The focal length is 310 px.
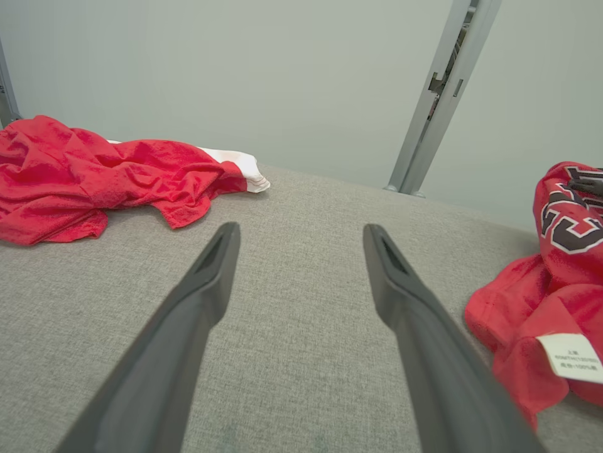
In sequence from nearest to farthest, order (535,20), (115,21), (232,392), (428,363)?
(428,363), (232,392), (535,20), (115,21)

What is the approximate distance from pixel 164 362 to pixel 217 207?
0.886 ft

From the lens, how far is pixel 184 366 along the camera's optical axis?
64 millimetres

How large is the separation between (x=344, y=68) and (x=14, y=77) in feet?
2.694

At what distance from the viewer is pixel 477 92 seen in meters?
0.626

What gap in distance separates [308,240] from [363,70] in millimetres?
487

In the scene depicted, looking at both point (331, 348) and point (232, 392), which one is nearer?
point (232, 392)

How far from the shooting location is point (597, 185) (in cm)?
29.9

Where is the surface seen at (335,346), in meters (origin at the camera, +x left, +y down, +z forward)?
(-0.023, 0.082, 0.210)

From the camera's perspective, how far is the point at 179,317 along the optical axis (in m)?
0.068

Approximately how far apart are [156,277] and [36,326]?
79 millimetres

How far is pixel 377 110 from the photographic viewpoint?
0.668 metres

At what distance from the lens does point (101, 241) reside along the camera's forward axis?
254mm

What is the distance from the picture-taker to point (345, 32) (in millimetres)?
592

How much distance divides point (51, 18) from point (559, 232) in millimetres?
983

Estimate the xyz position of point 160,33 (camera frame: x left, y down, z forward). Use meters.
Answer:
(0.302, -0.415, 0.620)

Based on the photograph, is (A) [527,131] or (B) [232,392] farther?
(A) [527,131]

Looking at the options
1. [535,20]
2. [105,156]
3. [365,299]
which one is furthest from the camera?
[535,20]

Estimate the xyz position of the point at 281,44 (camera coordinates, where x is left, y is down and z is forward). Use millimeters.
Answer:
(42, -376, 615)

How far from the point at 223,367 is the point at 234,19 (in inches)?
25.91

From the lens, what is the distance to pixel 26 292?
0.671 ft

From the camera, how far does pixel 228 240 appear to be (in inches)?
3.68

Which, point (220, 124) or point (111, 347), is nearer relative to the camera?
point (111, 347)
